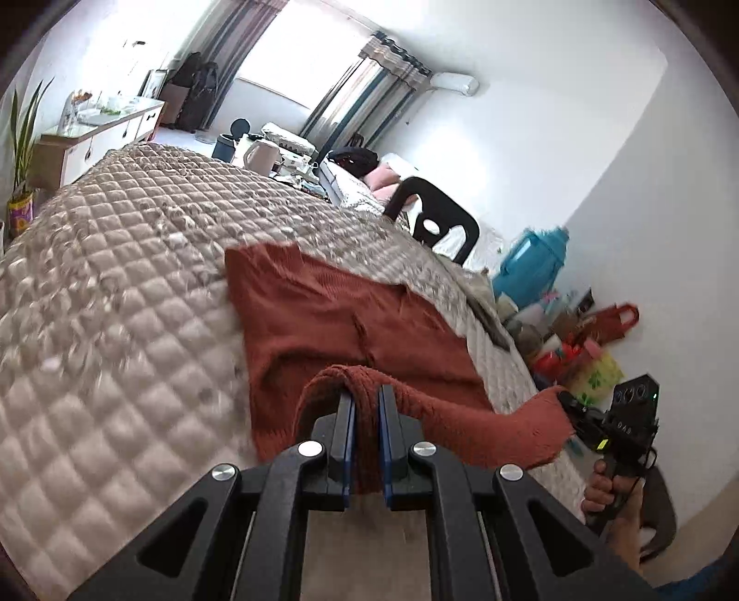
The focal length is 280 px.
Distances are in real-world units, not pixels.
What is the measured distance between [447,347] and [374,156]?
3724mm

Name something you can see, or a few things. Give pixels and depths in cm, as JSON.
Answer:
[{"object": "dark chair", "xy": [434, 222], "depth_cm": 86.3}, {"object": "rust-red knitted sweater", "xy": [333, 315], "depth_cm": 29.3}]

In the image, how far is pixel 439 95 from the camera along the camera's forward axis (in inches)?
119.64

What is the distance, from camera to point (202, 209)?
0.311 meters

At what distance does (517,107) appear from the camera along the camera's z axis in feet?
6.892

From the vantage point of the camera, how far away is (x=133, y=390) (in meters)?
0.131

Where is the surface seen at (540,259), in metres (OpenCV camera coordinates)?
(0.544, -0.185, 0.754)

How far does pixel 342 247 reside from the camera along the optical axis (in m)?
0.475

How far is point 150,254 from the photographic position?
0.209 metres

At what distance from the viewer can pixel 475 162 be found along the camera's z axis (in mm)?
2549

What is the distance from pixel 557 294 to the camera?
0.697 meters

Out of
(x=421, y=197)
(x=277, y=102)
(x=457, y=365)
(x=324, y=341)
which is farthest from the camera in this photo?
(x=277, y=102)

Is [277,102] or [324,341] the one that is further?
[277,102]

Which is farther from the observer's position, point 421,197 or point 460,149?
point 460,149

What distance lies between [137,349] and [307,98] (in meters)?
4.370

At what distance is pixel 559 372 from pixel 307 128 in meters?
4.199

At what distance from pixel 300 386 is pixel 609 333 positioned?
1.007m

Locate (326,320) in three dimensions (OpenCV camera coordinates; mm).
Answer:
(-39, 1, 283)
